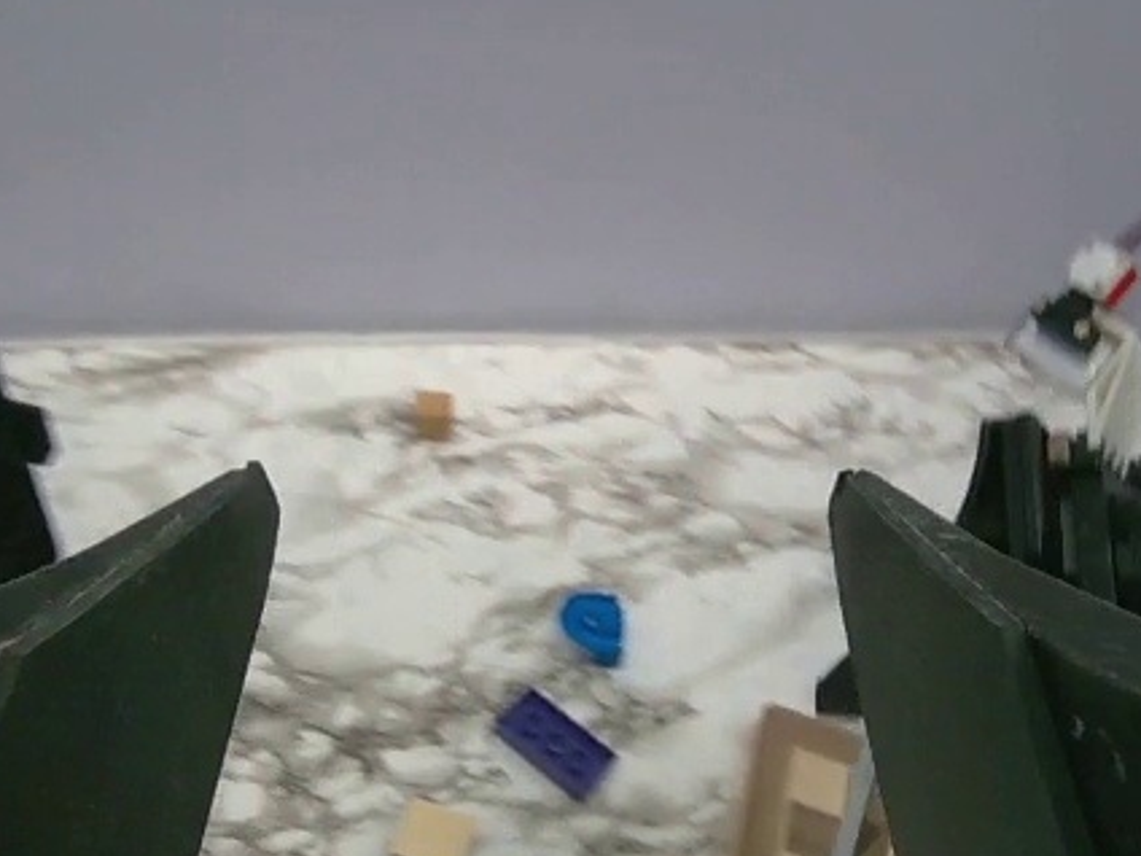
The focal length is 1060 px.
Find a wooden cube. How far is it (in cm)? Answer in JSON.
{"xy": [431, 849], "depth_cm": 51.1}
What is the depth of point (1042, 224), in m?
0.926
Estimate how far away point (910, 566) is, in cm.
11.4
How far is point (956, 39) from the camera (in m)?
0.766
